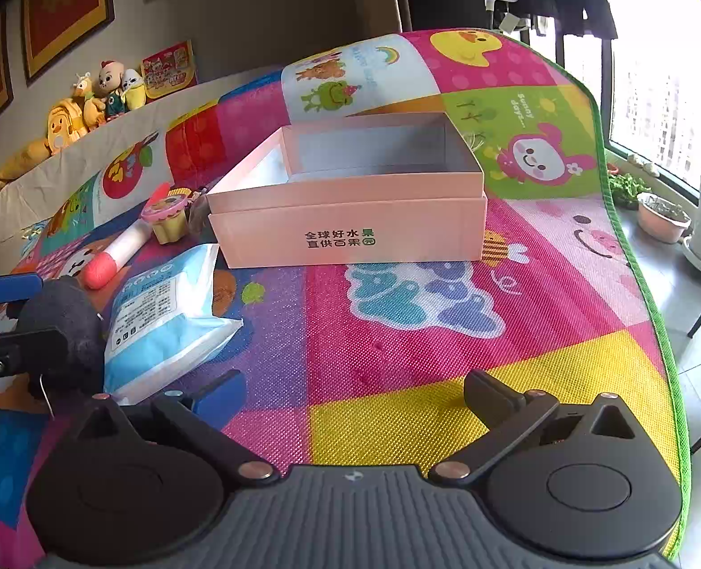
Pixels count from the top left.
closest between point column 330, row 105 and point column 574, row 236 = Point column 574, row 236.
point column 305, row 134 depth value = 37 cm.
more distant: point column 108, row 378 or point column 446, row 224 = Point column 446, row 224.
camera depth of point column 539, row 161 = 35 cm.
range to point column 316, row 73 = 40 cm.
Euclidean point column 446, row 224–point column 316, row 73 = 33 cm.
real distance point column 574, row 236 to point column 539, row 161 = 15 cm.
